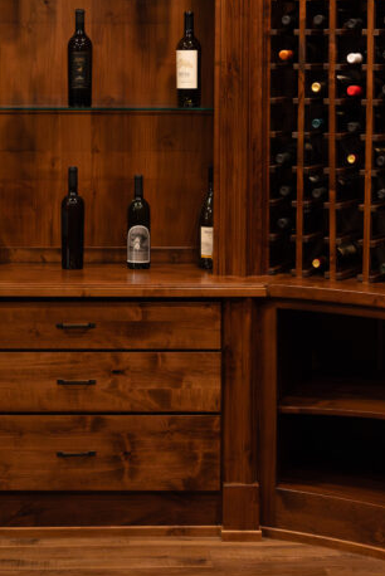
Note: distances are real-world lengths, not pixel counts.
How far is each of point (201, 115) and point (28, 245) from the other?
2.62ft

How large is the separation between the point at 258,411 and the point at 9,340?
88 cm

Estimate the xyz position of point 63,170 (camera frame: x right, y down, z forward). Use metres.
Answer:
(-0.47, -0.43, 5.22)

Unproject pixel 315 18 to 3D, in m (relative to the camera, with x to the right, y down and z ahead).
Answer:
(0.41, -0.89, 4.74)

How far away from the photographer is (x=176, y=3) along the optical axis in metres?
5.17

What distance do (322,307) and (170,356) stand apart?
529 mm

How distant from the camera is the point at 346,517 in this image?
482cm

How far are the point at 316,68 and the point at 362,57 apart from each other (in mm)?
158

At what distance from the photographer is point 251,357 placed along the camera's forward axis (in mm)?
4826

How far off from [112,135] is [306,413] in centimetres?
124

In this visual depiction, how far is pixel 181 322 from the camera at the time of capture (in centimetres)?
478

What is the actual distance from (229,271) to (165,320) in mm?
311

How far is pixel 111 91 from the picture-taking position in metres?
5.21

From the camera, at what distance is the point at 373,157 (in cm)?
471

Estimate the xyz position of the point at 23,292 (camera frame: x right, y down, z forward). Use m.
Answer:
(-0.56, 0.01, 4.69)

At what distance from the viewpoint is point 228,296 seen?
4764 mm

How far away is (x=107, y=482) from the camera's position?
4.82 meters

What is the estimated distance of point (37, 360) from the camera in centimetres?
474
